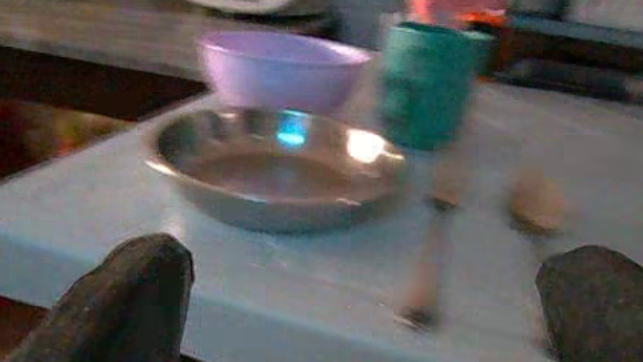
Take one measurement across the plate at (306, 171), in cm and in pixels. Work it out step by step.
Actual size: about 14.8 cm
Edge pixels: (148, 165), (401, 176)
Size in the image = sqrt((401 - 148)^2 + (176 - 165)^2) = 253 px
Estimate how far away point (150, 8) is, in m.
0.975
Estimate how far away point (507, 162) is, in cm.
46.3
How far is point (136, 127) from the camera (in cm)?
41.5
